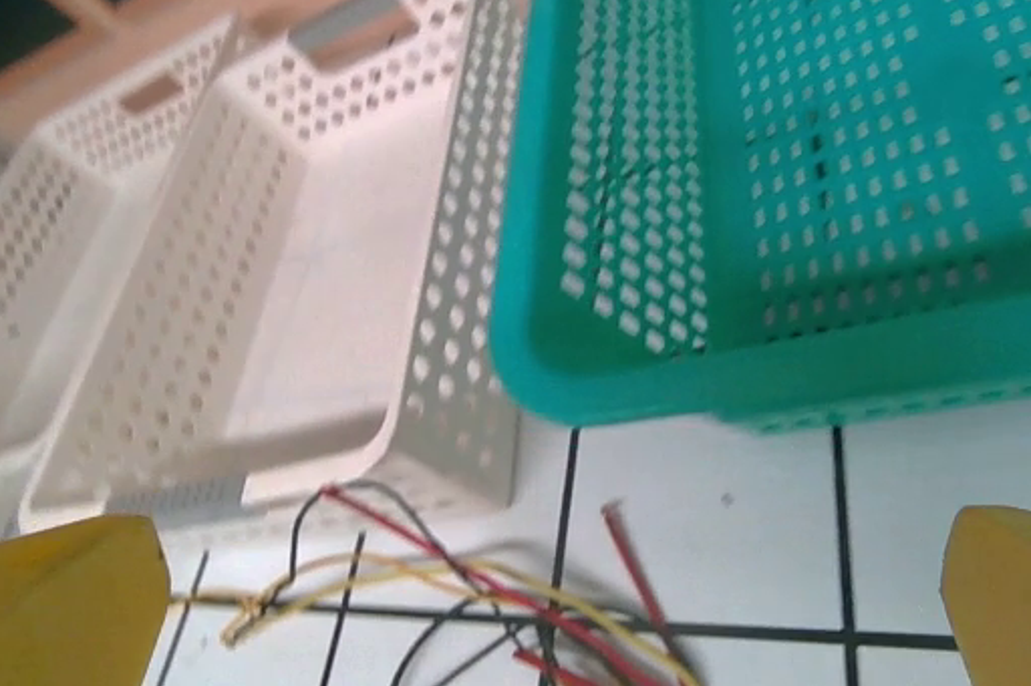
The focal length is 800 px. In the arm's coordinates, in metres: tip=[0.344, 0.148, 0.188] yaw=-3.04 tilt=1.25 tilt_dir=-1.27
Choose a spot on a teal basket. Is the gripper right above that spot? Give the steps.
Teal basket: pixel (637, 274)
Going straight down, the gripper lands: below the picture
Gap right in the picture ≈ -0.030 m
Gap up in the picture ≈ 0.139 m
Picture right, in the arm's axes = (cos(yaw), sin(yaw)) = (cos(-3.04), sin(-3.04)) = (-0.995, -0.101)
Picture up, in the arm's axes = (-sin(yaw), cos(yaw)) = (0.101, -0.995)
Move = gap right × picture right + gap up × picture up = -0.030 × (-0.995, -0.101) + 0.139 × (0.101, -0.995) = (0.044, -0.135) m
Target = tip + move = (0.344, 0.148) + (0.044, -0.135) = (0.388, 0.013) m
Length of the move = √(0.044² + (-0.135)²) = 0.142 m
Lined up (within 0.02 m)? 0.142 ≥ 0.02, so no
